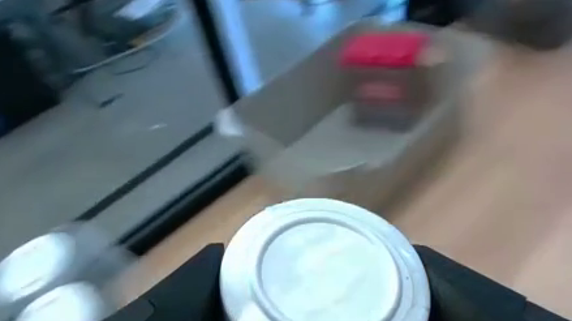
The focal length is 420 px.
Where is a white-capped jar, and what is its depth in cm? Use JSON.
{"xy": [325, 292], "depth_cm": 8.5}
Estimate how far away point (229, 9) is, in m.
1.524
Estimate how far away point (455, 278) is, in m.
0.083
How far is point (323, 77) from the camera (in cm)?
42.8
